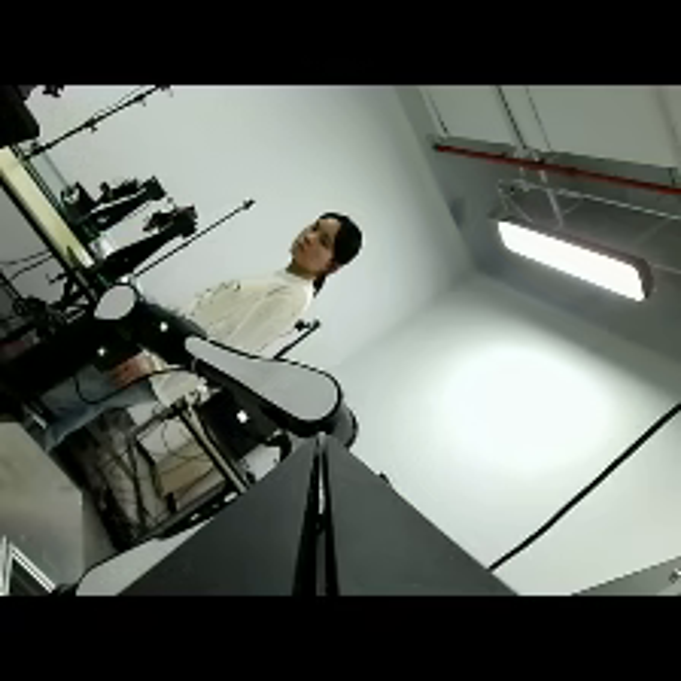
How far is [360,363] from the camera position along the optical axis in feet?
17.55

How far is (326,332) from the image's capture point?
5393 mm

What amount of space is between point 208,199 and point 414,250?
164.6cm

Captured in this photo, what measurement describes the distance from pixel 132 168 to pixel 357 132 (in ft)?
5.10

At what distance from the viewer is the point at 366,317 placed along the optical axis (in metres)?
5.50

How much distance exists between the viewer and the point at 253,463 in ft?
11.41

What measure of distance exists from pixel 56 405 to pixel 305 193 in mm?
3104

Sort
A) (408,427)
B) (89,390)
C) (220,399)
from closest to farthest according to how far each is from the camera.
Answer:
(89,390)
(220,399)
(408,427)

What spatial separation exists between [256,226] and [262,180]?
11.99 inches

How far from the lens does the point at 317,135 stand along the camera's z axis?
16.109 feet

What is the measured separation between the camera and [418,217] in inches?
213.12

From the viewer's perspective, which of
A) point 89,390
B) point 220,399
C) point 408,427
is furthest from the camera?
point 408,427

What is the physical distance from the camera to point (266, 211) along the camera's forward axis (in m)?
4.93

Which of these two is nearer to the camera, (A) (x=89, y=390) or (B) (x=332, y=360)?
(A) (x=89, y=390)

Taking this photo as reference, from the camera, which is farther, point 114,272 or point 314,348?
point 314,348

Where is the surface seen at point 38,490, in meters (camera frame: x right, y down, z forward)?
(-0.400, 0.200, 1.045)

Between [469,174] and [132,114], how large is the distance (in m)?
2.50

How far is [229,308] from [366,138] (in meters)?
3.05

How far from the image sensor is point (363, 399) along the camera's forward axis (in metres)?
4.97

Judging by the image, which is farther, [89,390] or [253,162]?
[253,162]

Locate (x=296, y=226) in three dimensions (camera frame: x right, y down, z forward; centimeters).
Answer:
(-14.4, -86.7, 504.5)

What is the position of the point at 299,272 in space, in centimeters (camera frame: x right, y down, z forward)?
(-6.3, -28.1, 257.3)

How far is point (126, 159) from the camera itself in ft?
14.62
